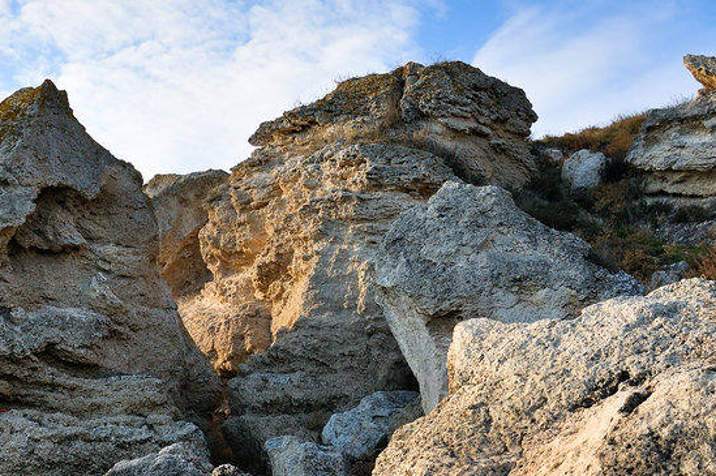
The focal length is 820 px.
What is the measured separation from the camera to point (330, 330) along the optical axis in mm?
14757

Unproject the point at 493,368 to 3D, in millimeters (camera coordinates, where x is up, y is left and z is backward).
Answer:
(-946, -976, -5927)

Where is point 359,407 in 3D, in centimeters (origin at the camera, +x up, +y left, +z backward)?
(-268, -2, -1282)

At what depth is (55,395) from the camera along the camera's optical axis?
37.6ft

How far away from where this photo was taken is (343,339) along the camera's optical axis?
1464cm

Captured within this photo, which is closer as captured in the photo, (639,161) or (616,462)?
(616,462)

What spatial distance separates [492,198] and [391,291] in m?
2.05

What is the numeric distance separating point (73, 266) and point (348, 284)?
16.2ft

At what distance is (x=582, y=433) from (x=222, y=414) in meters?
10.5

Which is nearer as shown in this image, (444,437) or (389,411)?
(444,437)

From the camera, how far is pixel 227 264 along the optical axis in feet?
58.8

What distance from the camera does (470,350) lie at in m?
6.28

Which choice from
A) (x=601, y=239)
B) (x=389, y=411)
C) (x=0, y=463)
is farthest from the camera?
(x=601, y=239)

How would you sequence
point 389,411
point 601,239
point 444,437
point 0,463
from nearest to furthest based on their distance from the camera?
point 444,437
point 0,463
point 389,411
point 601,239

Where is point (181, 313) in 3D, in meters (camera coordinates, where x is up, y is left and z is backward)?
(-1.71, 3.97, -18.21)

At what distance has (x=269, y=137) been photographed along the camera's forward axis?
732 inches

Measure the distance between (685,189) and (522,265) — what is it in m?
10.6

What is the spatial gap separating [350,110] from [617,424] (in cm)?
1459

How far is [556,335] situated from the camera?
5.93 metres

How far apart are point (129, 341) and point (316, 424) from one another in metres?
3.54

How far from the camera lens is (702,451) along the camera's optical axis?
167 inches

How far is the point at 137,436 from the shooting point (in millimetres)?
11209

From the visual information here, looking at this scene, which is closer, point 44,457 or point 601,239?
point 44,457
